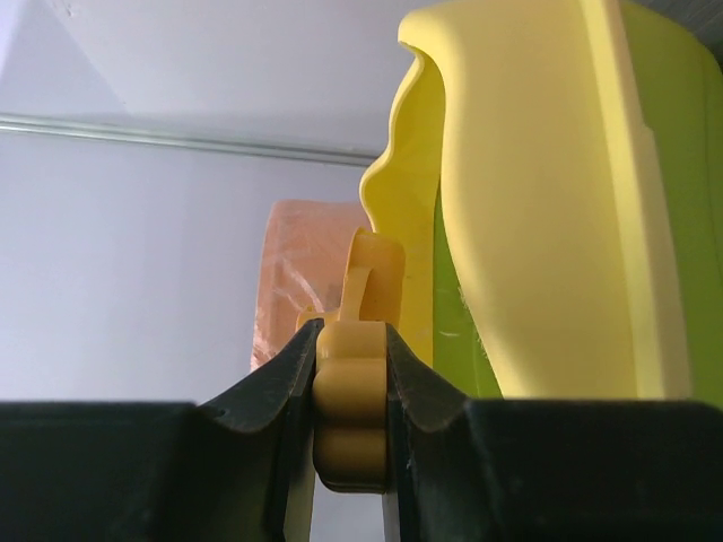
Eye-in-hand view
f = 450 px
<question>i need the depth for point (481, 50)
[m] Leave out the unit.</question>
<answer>0.194</answer>
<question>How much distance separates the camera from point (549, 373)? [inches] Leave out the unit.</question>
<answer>6.1</answer>
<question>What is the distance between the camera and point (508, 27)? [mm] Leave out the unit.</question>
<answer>196</answer>
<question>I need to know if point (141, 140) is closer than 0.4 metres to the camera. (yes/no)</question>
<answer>no</answer>
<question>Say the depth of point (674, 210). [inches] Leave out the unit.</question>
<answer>6.5</answer>
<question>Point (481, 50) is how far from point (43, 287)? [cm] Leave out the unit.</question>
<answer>100.3</answer>
